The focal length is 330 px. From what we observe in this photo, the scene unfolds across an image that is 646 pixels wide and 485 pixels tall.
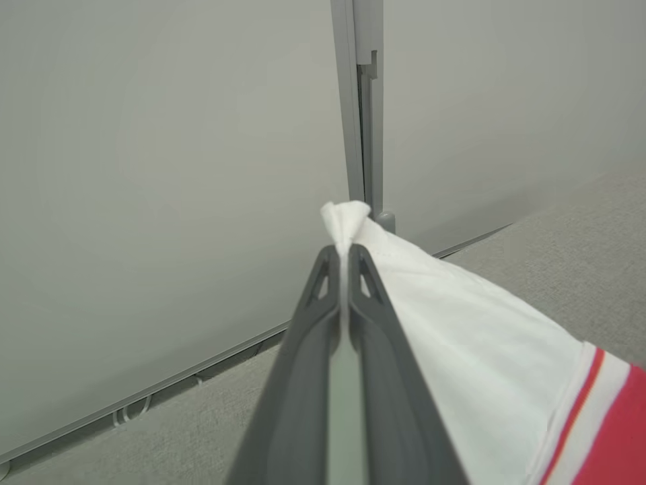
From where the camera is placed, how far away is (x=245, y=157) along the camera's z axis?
1.348ft

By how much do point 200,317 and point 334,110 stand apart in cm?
36.9

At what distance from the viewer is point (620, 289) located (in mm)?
256

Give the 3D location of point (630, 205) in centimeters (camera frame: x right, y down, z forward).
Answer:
(36.6, -4.4, 35.0)

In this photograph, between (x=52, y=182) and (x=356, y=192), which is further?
(x=356, y=192)

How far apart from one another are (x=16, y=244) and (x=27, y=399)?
247mm

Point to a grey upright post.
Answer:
(363,100)

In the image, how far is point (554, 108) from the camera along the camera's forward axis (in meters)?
0.536

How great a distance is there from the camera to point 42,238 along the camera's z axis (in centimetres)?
38.7

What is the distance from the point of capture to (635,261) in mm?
280

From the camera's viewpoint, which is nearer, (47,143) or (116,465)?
(116,465)

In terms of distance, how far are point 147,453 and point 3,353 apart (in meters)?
0.365

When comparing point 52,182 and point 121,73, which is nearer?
point 121,73

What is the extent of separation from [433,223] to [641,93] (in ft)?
1.672

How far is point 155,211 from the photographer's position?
1.356 ft

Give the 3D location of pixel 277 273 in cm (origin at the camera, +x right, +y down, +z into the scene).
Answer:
(-7.0, 4.9, 53.6)

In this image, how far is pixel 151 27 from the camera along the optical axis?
1.010ft

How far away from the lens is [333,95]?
40.2 centimetres
